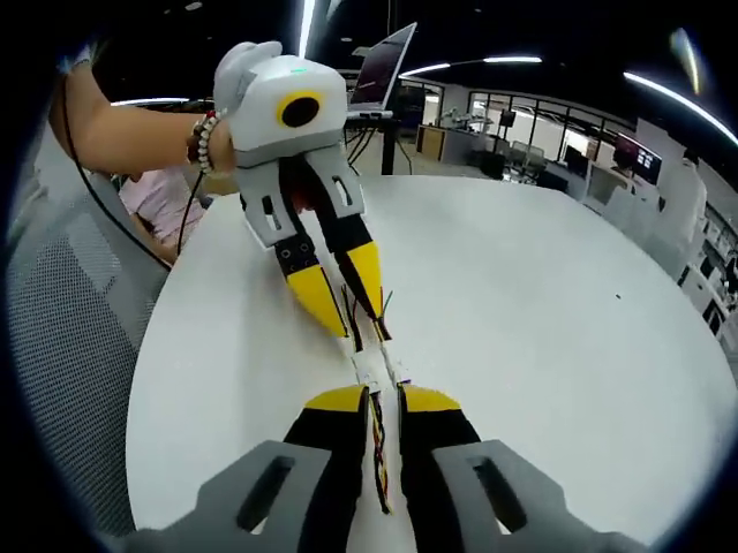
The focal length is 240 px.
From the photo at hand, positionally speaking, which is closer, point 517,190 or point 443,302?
point 443,302

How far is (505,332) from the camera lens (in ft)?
0.629

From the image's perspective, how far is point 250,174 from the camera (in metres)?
0.139

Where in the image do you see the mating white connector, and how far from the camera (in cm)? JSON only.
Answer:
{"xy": [369, 371], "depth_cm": 16.0}

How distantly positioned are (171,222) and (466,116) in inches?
210.25

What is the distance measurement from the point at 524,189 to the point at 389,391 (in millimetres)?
782

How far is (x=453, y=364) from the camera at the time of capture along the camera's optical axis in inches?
6.56

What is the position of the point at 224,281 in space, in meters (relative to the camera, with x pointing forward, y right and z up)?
(0.220, -0.161, 0.000)

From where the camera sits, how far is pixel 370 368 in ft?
0.531

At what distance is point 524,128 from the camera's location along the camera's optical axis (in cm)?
376.8

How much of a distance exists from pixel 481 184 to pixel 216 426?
2.336 ft

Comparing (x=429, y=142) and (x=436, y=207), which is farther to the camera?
(x=429, y=142)

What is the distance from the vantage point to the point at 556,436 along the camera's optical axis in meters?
0.112

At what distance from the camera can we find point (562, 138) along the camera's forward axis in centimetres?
318.4

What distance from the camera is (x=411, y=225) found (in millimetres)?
339

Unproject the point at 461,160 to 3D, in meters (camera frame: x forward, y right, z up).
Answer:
(4.106, 1.629, 2.335)

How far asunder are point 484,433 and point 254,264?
0.266 m

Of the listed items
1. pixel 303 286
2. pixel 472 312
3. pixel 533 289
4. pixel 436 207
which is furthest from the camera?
pixel 436 207
